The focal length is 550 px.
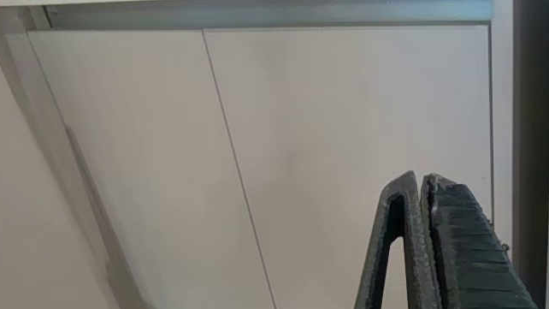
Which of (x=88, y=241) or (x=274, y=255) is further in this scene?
(x=88, y=241)

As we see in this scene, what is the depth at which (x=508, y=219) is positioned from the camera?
496 mm

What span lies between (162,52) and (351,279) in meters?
0.34

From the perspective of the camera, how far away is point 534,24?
434 millimetres

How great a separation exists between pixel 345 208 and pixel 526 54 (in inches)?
10.01

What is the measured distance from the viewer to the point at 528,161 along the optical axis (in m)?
0.48

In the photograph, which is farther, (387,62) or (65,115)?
(65,115)

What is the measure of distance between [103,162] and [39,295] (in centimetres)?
20.5

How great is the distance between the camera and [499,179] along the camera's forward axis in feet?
1.59

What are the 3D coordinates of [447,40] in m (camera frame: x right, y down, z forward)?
(0.145, -0.096, 0.455)

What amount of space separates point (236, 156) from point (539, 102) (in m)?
0.35

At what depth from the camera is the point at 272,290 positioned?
75.1 centimetres

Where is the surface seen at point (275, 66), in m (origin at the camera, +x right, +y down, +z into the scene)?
(0.003, -0.088, 0.576)

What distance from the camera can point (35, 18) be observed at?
2.528 ft

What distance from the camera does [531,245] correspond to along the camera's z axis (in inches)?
19.75

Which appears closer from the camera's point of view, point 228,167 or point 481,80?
point 481,80

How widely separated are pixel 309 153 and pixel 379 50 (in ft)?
0.50

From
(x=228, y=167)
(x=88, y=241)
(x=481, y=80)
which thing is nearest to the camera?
(x=481, y=80)

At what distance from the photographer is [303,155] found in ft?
1.99

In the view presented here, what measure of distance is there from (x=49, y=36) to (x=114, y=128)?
0.437 feet

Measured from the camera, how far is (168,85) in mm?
683

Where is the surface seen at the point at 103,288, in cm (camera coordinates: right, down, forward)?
(-26.1, 20.9, 90.0)

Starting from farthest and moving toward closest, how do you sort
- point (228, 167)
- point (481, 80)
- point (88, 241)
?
point (88, 241)
point (228, 167)
point (481, 80)
